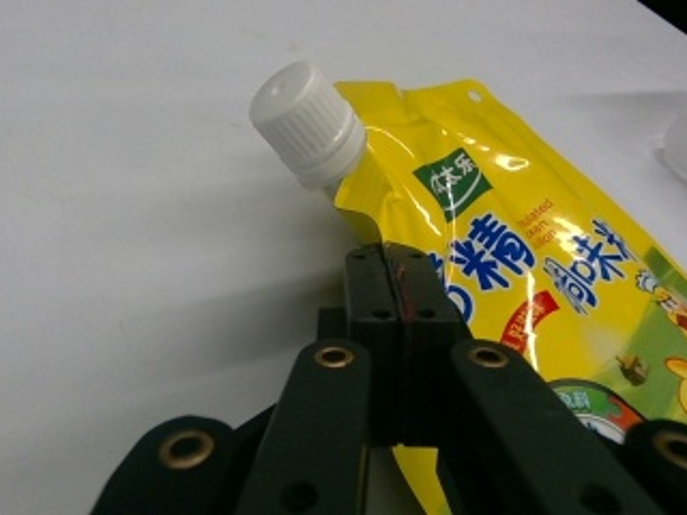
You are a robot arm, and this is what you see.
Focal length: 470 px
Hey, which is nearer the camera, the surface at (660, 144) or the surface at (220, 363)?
The surface at (220, 363)
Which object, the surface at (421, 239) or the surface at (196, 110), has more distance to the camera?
The surface at (196, 110)
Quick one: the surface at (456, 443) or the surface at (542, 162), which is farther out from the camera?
The surface at (542, 162)
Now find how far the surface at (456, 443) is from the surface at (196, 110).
6.3 inches
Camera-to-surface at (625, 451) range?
2.1 inches
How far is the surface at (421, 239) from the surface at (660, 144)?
9.4 inches
